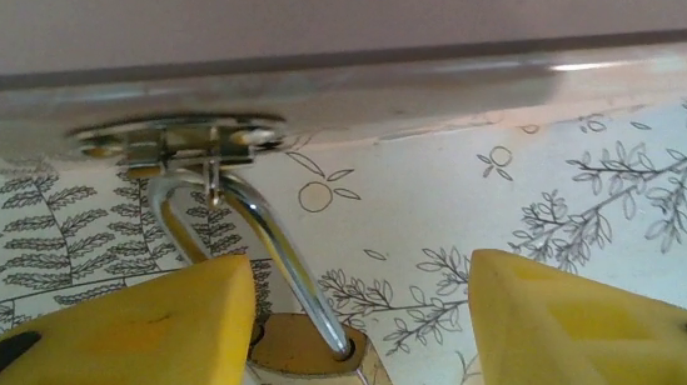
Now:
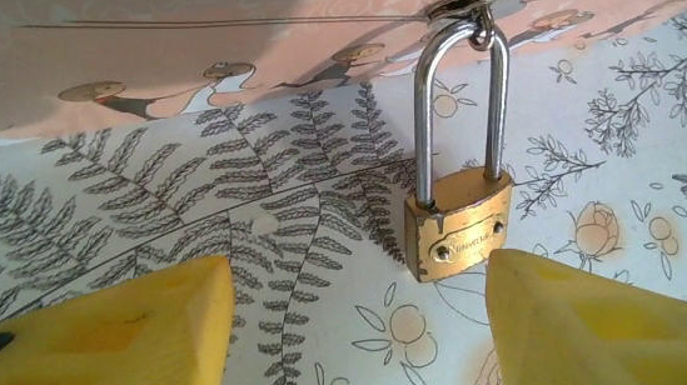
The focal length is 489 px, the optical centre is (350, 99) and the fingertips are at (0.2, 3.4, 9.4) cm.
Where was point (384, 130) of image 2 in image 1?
[227, 221]
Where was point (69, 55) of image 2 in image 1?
out of view
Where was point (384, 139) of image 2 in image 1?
[225, 232]
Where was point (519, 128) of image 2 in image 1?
[415, 234]
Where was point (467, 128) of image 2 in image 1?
[340, 228]
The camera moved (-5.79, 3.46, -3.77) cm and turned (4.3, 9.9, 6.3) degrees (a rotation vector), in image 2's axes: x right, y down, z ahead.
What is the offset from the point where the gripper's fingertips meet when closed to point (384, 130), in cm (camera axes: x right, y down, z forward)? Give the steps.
In image 1: (227, 221)
Lens distortion: small
Without the rotation = (227, 221) rotated by (-4.3, -9.9, -6.3) degrees = (146, 288)
Parallax in x = 146 − 384 = -238 px
Pixels from centre = 146 − 350 = -204 px
Depth = (focal length × move right − pixels from centre × move ahead) ÷ parallax = (489 × (-5.79) − (-204) × (-3.77)) ÷ (-238) = (-2831.31 − 769.08) ÷ (-238) = -3600.39 ÷ (-238) = 15.1 cm
Right of the camera = (x − centre x) × depth ÷ focal length = (384 − 350) × 15.1 ÷ 489 = 1.0 cm
Down from the camera = (y − centre y) × depth ÷ focal length = (130 − 99) × 15.1 ÷ 489 = 1.0 cm
Offset = (right, down, depth) − fingertips = (1.0, 1.0, 15.1) − (0.2, 3.4, 9.4) = (0.8, -2.4, 5.7) cm
Would closing now pinch that exact spot? no
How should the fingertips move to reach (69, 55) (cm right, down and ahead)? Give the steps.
In image 1: out of view, so can't triangulate
Depth ≈ 8.1 cm
Right of the camera = (x − centre x) × depth ÷ focal length = (69 − 350) × 8.1 ÷ 489 = -4.7 cm
Down from the camera = (y − centre y) × depth ÷ focal length = (55 − 99) × 8.1 ÷ 489 = -0.7 cm
Offset = (right, down, depth) − fingertips = (-4.7, -0.7, 8.1) − (0.2, 3.4, 9.4) = (-4.9, -4.1, -1.3) cm
Would closing now pinch that exact spot? no
